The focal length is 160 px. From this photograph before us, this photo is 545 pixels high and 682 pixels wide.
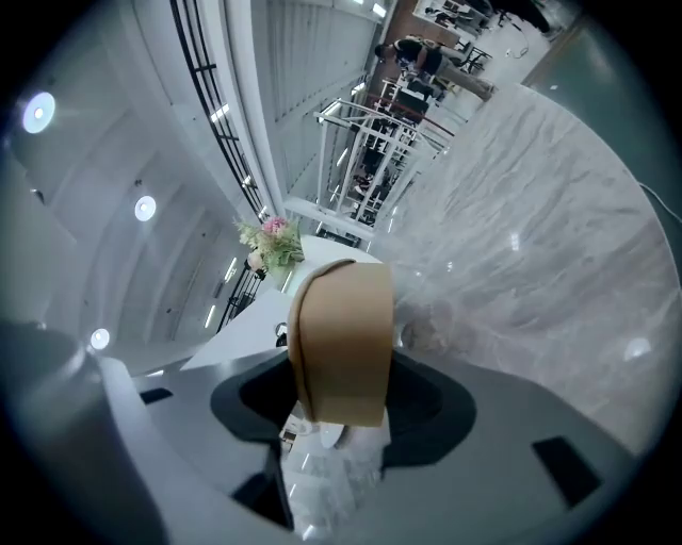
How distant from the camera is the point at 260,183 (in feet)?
8.519

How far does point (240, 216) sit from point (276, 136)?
14.717 ft

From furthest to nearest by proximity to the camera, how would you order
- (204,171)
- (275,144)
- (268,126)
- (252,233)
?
(204,171), (275,144), (268,126), (252,233)

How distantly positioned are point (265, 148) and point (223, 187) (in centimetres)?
328.1

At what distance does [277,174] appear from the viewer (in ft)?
7.999

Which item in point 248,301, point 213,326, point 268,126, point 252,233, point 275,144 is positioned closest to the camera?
point 252,233

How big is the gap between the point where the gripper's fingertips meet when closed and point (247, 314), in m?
4.062

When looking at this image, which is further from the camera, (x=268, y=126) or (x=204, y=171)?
(x=204, y=171)

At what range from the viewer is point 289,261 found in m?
0.333

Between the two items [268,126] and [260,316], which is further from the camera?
[260,316]

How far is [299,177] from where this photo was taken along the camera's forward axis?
385.2 cm

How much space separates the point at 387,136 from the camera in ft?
4.477

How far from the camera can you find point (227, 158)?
7.880 ft

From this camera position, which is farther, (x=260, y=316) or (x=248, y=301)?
(x=248, y=301)

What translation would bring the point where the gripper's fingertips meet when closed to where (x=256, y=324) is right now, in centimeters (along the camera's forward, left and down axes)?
(326.2, 192.8, 120.6)

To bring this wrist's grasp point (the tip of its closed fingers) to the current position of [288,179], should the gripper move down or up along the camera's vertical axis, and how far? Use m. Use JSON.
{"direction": "up", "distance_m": 2.146}

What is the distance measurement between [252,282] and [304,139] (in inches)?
194.64

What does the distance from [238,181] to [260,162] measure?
1447 mm

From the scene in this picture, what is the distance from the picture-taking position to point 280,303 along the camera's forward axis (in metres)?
3.623

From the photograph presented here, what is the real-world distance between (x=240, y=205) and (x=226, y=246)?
2.356 meters

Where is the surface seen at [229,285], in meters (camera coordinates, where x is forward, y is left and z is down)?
(7.274, 5.648, 0.827)

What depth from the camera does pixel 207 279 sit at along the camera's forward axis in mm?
5787

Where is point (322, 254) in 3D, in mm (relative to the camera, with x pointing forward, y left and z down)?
(322, 36, -30)

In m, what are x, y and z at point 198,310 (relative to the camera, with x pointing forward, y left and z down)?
(5.640, 6.234, 1.795)

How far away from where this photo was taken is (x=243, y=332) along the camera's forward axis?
10.633 ft

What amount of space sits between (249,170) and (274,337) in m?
3.744
